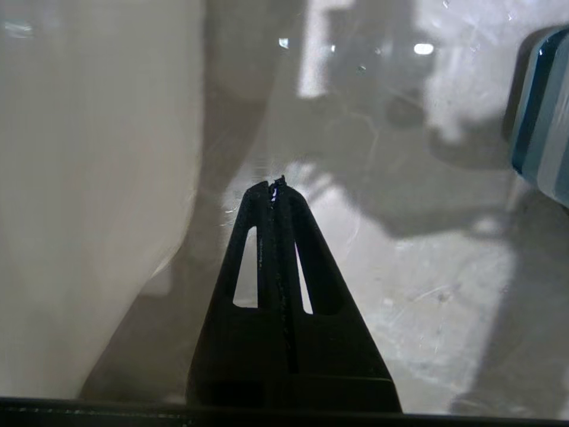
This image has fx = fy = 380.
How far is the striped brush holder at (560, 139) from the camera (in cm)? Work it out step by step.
True size ~ 11.1 cm
Endpoints: (560, 26), (560, 203)
Apparent size = 203 - 26 = 177 px
Distance from the camera = focal length * true size / apparent size = 380 * 11.1 / 177 = 23.8 cm
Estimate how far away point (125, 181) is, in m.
0.360
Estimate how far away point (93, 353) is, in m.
0.469
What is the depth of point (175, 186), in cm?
35.3
